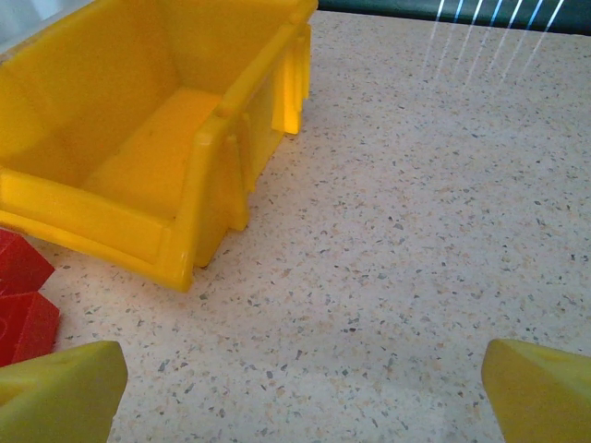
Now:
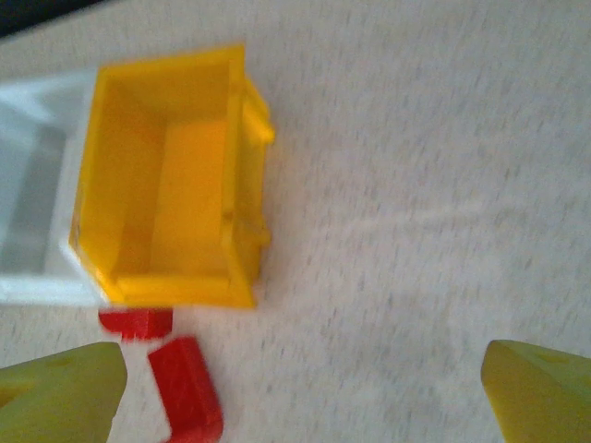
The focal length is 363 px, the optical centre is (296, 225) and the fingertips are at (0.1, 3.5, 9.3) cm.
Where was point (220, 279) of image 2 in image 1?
[157, 218]
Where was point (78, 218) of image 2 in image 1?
[10, 56]
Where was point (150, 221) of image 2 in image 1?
[101, 153]
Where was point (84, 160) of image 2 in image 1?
[68, 18]
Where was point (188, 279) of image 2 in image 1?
[111, 204]
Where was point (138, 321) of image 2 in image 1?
out of view
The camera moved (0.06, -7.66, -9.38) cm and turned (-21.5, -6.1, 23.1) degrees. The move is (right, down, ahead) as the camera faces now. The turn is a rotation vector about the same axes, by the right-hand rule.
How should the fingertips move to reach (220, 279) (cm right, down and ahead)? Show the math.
Same point in image 1: (157, 218)
Lens distortion: small
With the camera's turn undone = (157, 218) rotated by (21.5, 6.1, -23.1) degrees = (174, 131)
Disparity in y = 131 - 279 = -148 px
Pixels from centre = 131 - 225 = -94 px
Depth = (focal length * move down - pixels from centre * move ahead) / disparity = (363 * (-7.66) - (-94) * (-9.38)) / (-148) = (-2780.58 - 881.72) / (-148) = -3662.3 / (-148) = 24.7 cm
Right of the camera = (x - centre x) * depth / focal length = (220 - 296) * 24.7 / 363 = -5.2 cm
Down from the camera = (y - centre y) * depth / focal length = (279 - 225) * 24.7 / 363 = 3.7 cm
From the fingertips = (right, down, depth) - fingertips = (-5.2, 3.7, 24.7) - (0.1, 3.5, 9.3) = (-5.3, 0.2, 15.4) cm
Between the fingers? no
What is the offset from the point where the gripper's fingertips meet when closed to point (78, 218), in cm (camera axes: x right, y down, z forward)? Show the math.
Same point in image 1: (10, 56)
Lens distortion: small
With the camera's turn undone = (10, 56) rotated by (21.5, 6.1, -23.1) degrees = (-56, 30)
Disparity in y = 30 - 218 = -188 px
Pixels from centre = 30 - 225 = -195 px
Depth = (focal length * move down - pixels from centre * move ahead) / disparity = (363 * (-7.66) - (-195) * (-9.38)) / (-188) = (-2780.58 - 1829.1) / (-188) = -4609.68 / (-188) = 24.5 cm
Right of the camera ~ -14.9 cm
Down from the camera ~ -0.5 cm
From the fingertips = (right, down, depth) - fingertips = (-14.9, -0.5, 24.5) - (0.1, 3.5, 9.3) = (-15.0, -4.0, 15.2) cm
Between the fingers? no
